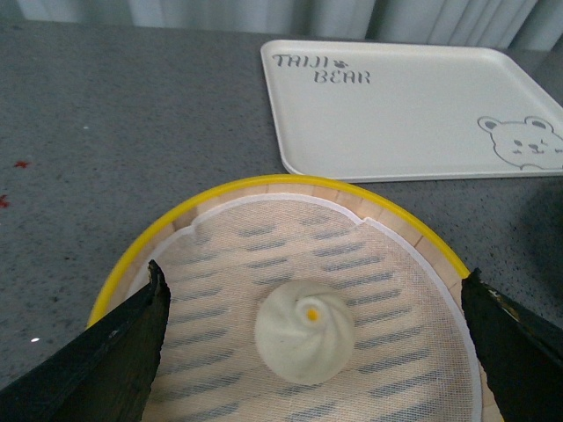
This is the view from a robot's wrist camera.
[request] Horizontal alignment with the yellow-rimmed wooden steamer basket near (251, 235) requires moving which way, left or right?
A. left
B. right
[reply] A
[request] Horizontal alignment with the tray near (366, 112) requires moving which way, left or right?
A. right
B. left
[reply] A
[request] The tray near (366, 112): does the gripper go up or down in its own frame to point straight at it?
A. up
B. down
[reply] B
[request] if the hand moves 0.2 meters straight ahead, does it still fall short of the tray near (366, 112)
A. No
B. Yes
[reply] B
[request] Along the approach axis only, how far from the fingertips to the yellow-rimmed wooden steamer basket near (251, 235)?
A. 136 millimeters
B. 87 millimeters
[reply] A
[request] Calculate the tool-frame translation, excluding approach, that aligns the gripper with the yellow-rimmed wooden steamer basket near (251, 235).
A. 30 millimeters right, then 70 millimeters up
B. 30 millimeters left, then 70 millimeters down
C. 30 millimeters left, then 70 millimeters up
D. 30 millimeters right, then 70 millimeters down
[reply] B
